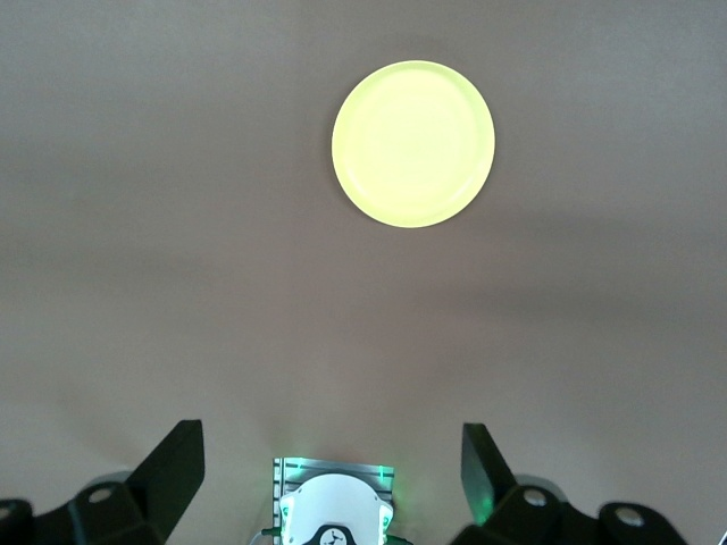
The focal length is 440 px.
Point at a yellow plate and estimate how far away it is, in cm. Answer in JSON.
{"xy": [412, 148], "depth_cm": 51.4}
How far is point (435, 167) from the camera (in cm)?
52.1
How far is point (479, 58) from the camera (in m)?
0.478
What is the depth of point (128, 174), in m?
0.536
